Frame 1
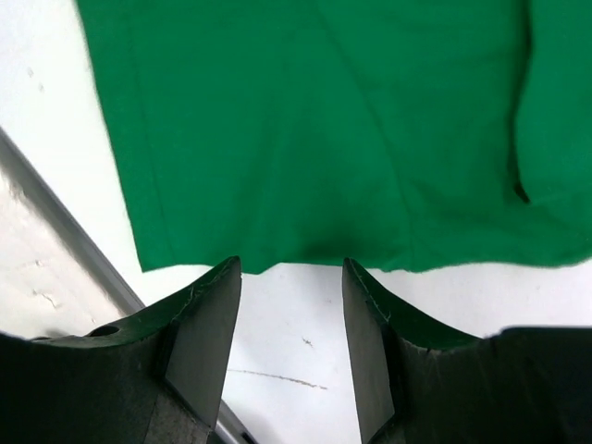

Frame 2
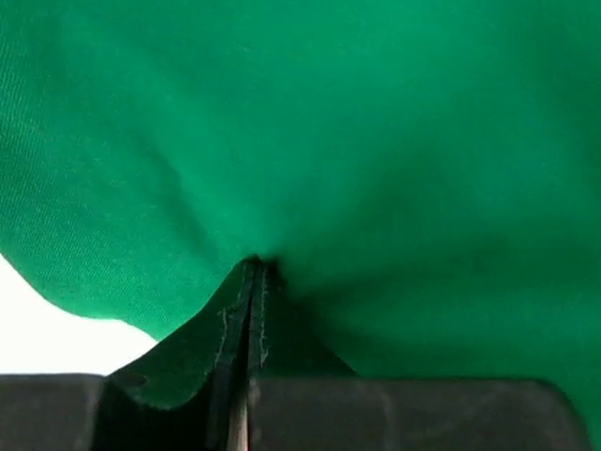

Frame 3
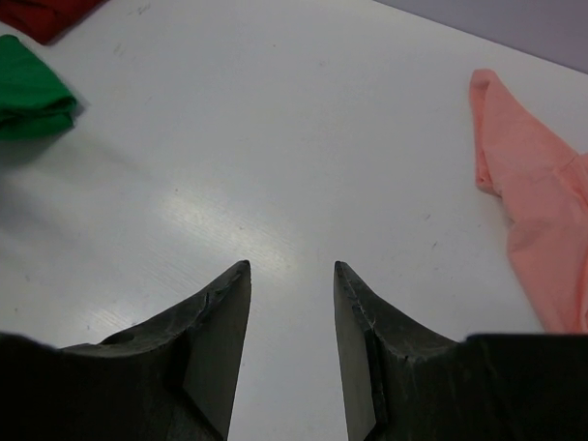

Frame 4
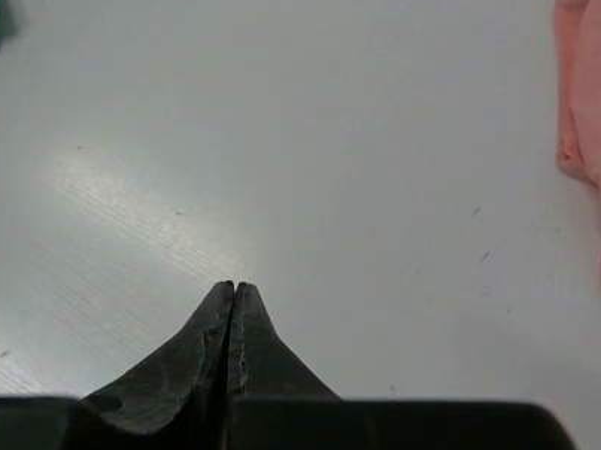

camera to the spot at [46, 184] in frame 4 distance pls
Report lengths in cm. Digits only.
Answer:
48.3
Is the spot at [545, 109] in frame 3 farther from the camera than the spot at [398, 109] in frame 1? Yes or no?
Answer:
Yes
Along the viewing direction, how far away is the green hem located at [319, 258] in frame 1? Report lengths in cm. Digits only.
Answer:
23.5
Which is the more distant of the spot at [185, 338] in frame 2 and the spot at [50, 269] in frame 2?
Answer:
spot at [50, 269] in frame 2
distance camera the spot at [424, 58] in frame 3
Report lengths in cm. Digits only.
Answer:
55.0
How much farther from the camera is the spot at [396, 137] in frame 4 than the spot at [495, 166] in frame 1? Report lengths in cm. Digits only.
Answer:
28.8
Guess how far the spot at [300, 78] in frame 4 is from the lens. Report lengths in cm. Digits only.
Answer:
51.0
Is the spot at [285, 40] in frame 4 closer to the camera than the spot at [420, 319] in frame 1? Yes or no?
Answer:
No
